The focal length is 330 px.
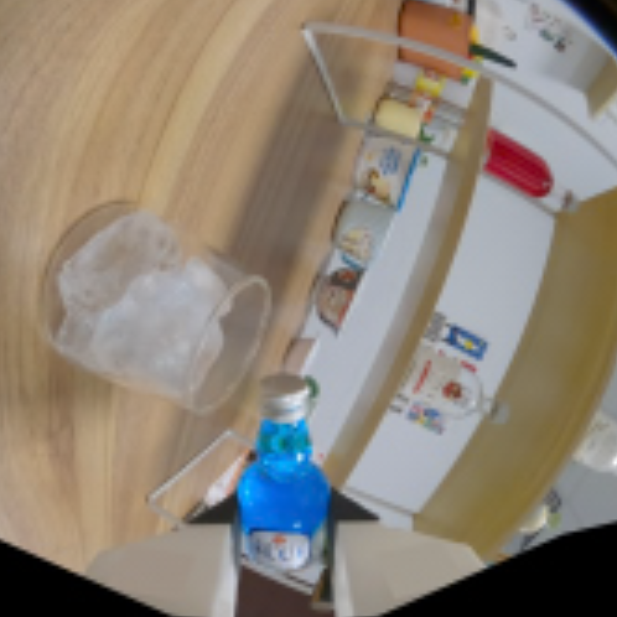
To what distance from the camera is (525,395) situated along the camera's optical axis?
0.918 ft

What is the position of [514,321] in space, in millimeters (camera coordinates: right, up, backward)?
(1345, -52, -1795)

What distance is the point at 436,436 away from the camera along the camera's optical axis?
6.385ft

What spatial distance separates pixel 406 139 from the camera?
35.5 cm

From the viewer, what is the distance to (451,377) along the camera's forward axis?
20.8cm

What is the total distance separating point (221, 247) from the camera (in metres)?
0.242

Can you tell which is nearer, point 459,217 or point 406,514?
point 459,217

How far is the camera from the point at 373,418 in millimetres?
204

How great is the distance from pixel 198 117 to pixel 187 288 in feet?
0.372

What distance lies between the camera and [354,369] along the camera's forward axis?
2044 millimetres

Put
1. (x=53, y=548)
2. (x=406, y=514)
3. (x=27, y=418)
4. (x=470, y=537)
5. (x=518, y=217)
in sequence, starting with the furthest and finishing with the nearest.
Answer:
(x=518, y=217) > (x=406, y=514) > (x=470, y=537) > (x=53, y=548) > (x=27, y=418)

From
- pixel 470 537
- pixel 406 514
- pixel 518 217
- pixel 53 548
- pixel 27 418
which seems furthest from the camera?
pixel 518 217

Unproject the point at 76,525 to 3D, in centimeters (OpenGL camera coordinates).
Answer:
(-17.3, -16.3, -15.5)

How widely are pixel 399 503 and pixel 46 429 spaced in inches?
97.91

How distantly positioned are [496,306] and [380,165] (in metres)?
1.682

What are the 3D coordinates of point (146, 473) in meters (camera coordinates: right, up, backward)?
(-0.150, -0.155, -0.250)

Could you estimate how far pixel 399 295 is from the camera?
1.952 m

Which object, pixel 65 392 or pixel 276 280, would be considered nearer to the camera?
pixel 65 392

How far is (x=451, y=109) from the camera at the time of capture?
20.79 inches

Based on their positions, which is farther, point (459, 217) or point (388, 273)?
point (388, 273)

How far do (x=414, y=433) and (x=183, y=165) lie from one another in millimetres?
2172

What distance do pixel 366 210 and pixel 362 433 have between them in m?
0.455

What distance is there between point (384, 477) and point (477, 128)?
7.617ft
